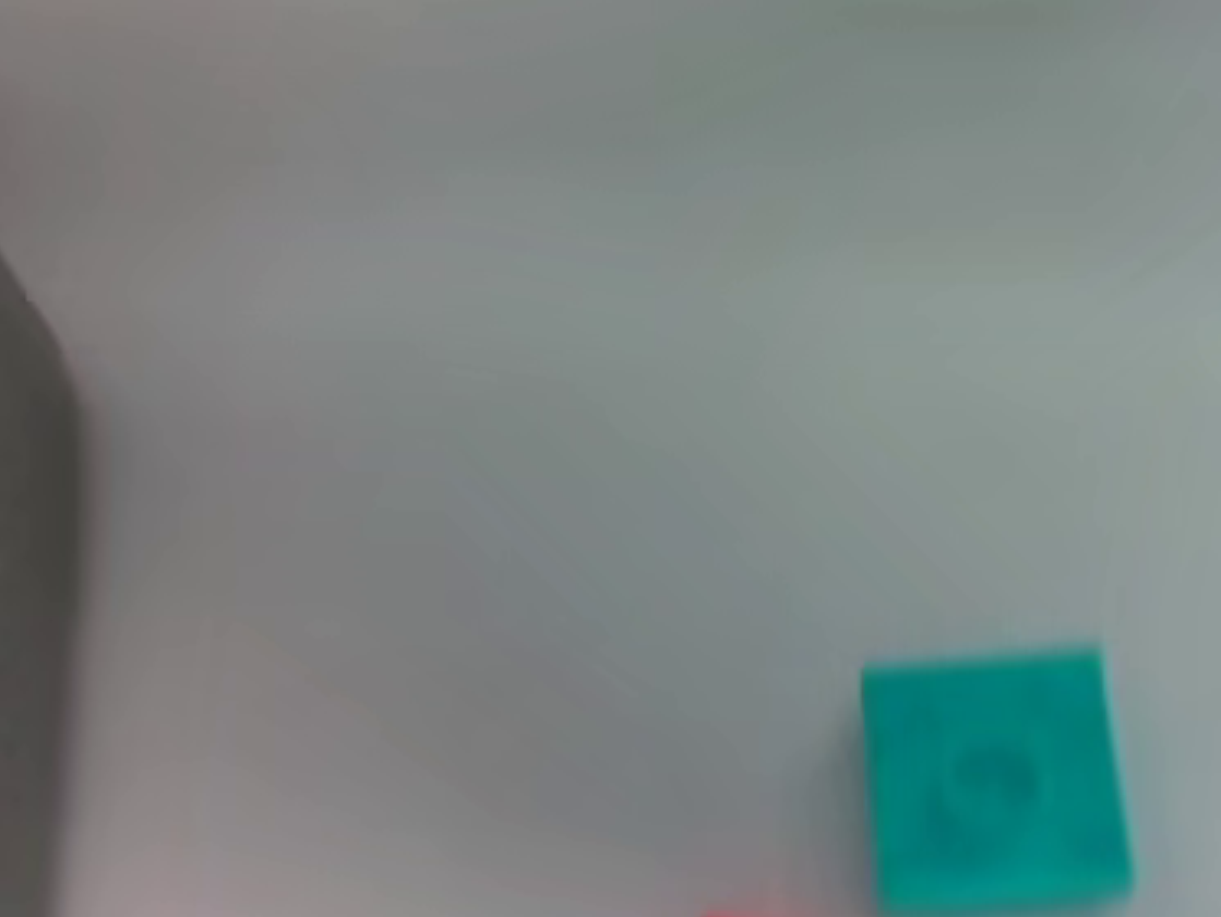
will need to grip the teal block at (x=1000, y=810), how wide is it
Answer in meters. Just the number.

0.031

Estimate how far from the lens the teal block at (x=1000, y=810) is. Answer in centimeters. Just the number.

24.9

